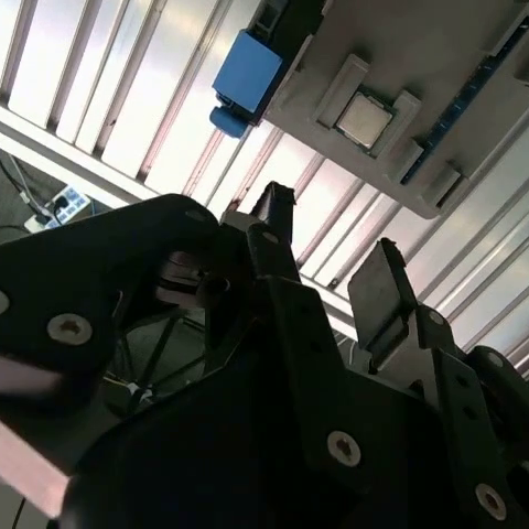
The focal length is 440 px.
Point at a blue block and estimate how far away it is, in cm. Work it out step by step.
Pixel: (247, 74)
Edge pixels: (231, 100), (263, 44)
Size in the image = √((263 − 231)² + (100 − 44)²) = 64 px
True size ≈ 2.6 cm
Depth = focal length × true size / size in the image = 440 × 2.6 / 64 = 17.9 cm
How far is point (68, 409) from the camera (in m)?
0.06
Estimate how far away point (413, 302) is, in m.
0.12
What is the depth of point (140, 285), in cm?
9.8
